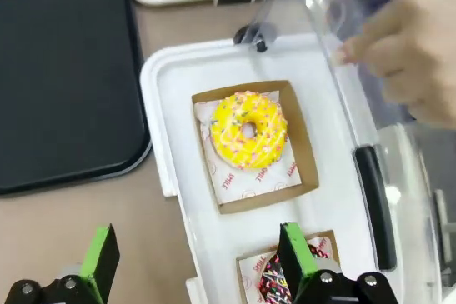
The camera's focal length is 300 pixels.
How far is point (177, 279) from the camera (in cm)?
33.1
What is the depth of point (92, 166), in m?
0.34
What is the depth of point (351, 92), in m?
0.20
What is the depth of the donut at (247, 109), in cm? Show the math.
Physical size ~ 9.0 cm
Edge pixels: (248, 92), (248, 168)
Apparent size = 168 - 92 = 76 px
Distance = focal length * physical size / apparent size = 300 * 9.0 / 76 = 35.5 cm
